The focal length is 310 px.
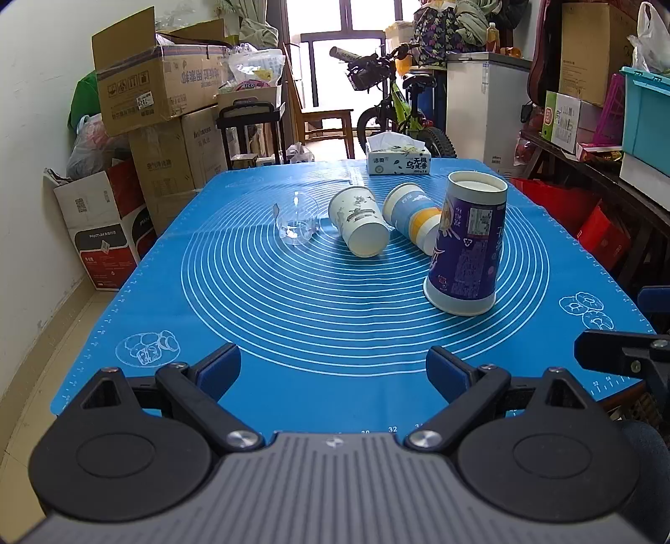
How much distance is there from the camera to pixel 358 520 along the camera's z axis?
0.038m

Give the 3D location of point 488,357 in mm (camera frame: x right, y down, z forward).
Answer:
(131, 72, 242)

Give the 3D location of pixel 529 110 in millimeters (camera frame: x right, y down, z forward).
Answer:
(909, -781, 1122)

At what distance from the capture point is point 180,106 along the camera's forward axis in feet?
2.379

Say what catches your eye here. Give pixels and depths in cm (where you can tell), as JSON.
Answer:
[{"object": "clear plastic cup", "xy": [295, 222]}, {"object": "blue mat", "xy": [259, 309], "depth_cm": 31.0}, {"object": "blue-and-yellow cup", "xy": [413, 222], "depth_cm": 35.9}, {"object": "tissue box", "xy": [397, 160], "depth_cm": 60.0}, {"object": "tall purple paper cup", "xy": [466, 245], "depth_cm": 25.2}, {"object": "bicycle", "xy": [393, 108]}]

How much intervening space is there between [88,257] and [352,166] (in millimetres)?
1119

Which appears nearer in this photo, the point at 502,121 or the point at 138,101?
the point at 138,101

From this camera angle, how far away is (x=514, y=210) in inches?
18.27

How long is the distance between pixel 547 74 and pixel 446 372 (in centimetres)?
143.1

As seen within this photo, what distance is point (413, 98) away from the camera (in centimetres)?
103.0

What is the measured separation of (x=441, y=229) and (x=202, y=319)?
253 millimetres

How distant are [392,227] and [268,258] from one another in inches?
6.99

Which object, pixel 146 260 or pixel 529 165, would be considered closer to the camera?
pixel 146 260

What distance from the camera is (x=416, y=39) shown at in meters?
1.602

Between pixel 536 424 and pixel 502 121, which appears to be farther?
pixel 502 121

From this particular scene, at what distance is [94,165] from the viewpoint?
0.796 meters

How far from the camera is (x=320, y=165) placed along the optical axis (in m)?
0.701

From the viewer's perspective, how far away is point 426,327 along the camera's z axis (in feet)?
0.910
